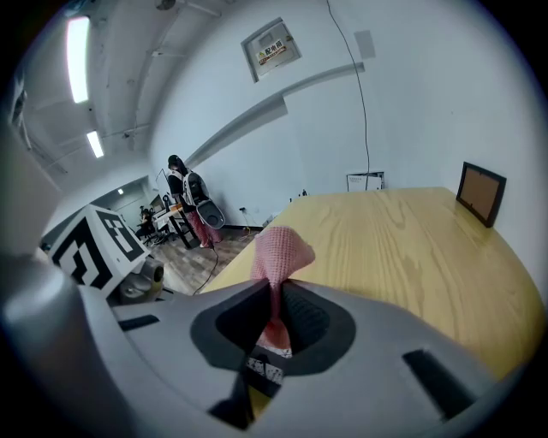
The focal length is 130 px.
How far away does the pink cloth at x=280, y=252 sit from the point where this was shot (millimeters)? 102 millimeters
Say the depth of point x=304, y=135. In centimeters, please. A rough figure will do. 94 centimeters
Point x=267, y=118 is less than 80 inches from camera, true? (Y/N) Y
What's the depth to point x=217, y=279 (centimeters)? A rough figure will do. 24 centimeters
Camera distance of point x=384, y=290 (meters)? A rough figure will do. 0.12 meters
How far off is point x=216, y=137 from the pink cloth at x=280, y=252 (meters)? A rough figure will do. 1.93 meters
